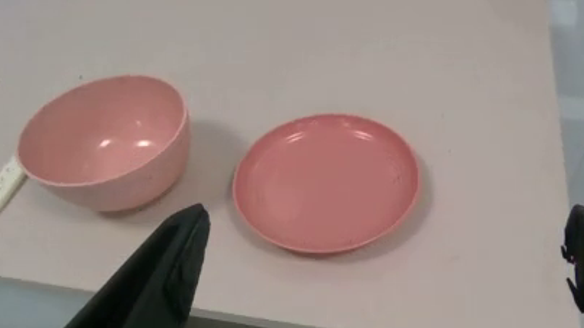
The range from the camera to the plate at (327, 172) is 0.452 m.
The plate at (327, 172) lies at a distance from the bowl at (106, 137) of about 0.223 m.
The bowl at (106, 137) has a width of 0.149 m.
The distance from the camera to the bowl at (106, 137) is 0.464 m.
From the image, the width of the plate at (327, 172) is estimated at 0.167 m.
